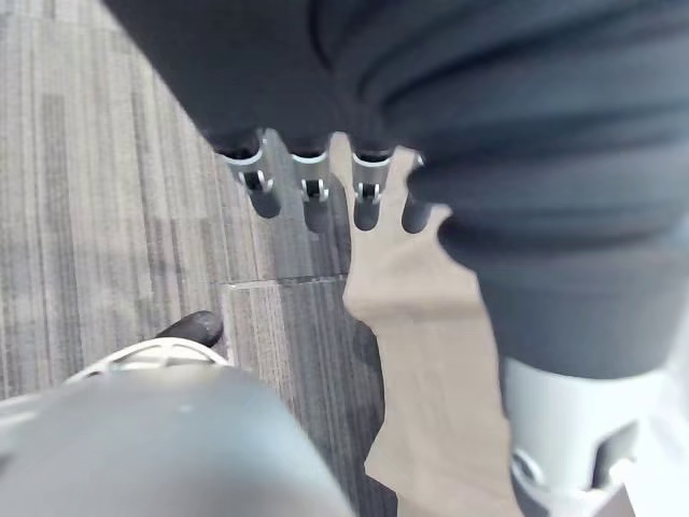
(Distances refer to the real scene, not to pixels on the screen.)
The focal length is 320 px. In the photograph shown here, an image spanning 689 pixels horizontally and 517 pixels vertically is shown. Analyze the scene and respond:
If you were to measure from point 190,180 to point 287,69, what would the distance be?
0.614 meters

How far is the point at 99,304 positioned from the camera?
0.509 metres

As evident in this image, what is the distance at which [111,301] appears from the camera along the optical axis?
0.516 metres

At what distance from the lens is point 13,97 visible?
50.0 centimetres

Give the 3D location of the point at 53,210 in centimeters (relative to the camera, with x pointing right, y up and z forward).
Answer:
(-46.5, 9.2, 50.1)

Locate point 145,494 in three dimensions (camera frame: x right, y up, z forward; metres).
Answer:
(-0.077, -0.084, 0.121)

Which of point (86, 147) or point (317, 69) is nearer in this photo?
point (317, 69)

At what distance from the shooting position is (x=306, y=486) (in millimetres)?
146

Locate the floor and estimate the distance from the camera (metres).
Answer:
[109, 217], 0.535 metres

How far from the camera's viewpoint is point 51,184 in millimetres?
504

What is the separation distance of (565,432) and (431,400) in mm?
331

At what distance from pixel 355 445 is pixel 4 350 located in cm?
58.9

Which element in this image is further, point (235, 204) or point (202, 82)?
point (235, 204)

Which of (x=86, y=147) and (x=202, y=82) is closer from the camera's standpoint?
(x=202, y=82)

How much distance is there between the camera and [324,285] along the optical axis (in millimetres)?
682

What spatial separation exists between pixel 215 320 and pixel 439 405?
0.403 m

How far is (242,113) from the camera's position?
81 mm

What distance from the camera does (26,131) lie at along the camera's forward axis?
501 millimetres
